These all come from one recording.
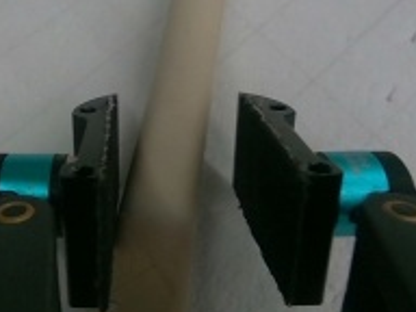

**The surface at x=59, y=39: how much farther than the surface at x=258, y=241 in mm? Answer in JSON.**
{"answer_mm": 29}

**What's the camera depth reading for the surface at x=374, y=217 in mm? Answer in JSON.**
{"answer_mm": 69}

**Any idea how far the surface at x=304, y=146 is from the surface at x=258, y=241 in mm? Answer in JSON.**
{"answer_mm": 22}

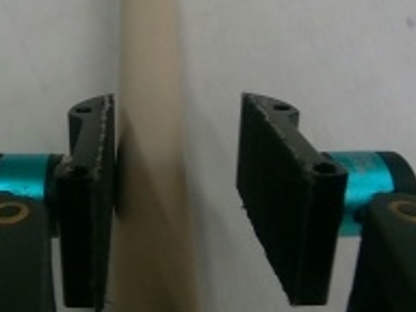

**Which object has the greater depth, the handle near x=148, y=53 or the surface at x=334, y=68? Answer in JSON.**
{"answer": "surface at x=334, y=68"}

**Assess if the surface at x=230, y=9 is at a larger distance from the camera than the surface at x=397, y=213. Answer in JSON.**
{"answer": true}

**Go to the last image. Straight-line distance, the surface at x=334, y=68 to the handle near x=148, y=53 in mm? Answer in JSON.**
{"answer_mm": 54}

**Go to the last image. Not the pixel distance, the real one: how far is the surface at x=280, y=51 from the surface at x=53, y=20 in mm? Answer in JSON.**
{"answer_mm": 65}

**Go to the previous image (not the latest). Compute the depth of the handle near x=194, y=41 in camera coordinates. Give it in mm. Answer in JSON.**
{"answer_mm": 104}

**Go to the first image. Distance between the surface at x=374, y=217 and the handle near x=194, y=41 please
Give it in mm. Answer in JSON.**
{"answer_mm": 55}

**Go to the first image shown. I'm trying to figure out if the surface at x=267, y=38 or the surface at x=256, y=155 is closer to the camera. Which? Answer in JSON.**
{"answer": "surface at x=256, y=155"}

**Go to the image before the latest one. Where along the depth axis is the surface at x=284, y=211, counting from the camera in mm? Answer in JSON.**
{"answer_mm": 76}

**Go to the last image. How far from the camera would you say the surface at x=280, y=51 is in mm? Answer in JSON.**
{"answer_mm": 133}

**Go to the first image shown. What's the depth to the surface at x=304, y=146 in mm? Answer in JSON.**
{"answer_mm": 76}

